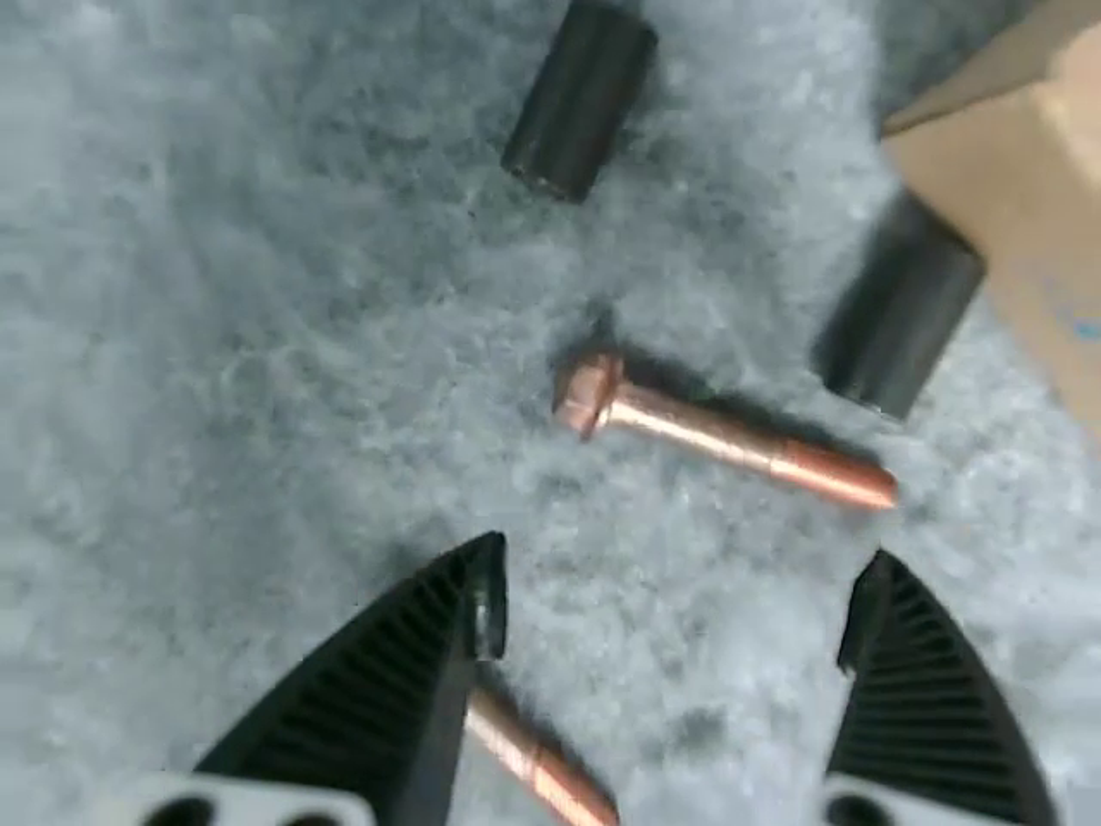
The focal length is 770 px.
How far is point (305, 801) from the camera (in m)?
0.07
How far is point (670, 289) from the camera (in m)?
0.16
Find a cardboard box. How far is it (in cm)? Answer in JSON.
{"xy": [1000, 145], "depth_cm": 12.2}
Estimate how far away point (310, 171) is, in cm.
15.6
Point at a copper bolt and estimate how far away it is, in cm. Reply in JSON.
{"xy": [594, 396], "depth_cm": 15.0}
